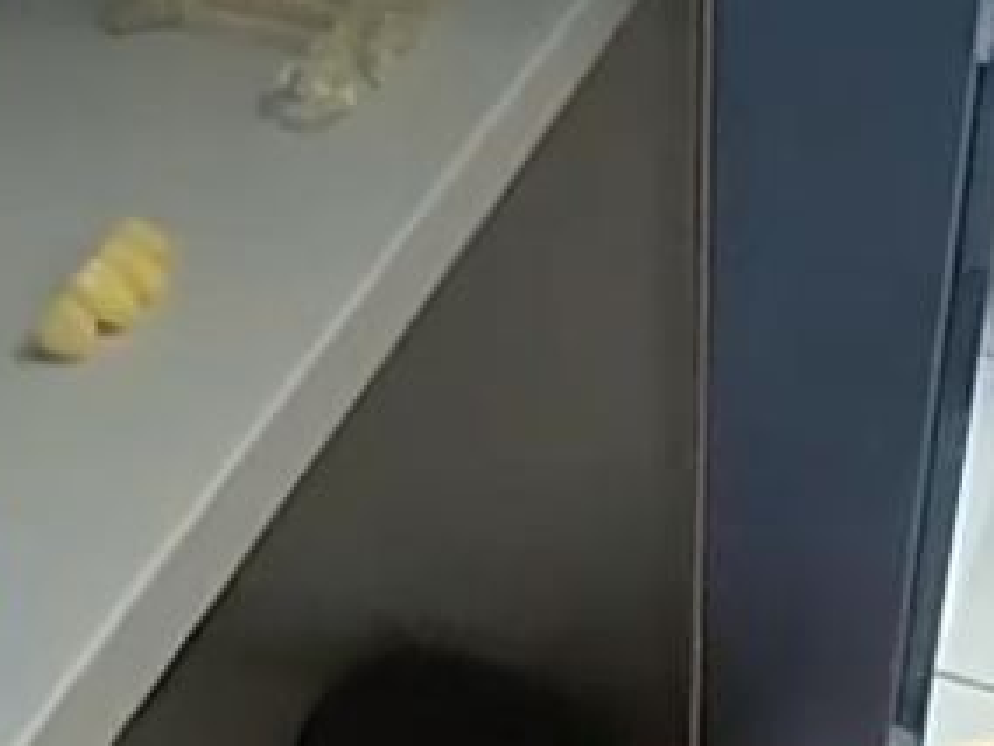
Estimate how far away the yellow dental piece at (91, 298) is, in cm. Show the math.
Endpoints: (162, 229), (42, 359)
Actual size ≈ 2.9 cm
Apparent size = √((162 - 42)² + (359 - 229)²) = 177 px
Focal length ≈ 2030 px
Distance = focal length · actual size / apparent size = 2030 · 2.9 / 177 = 33.3 cm
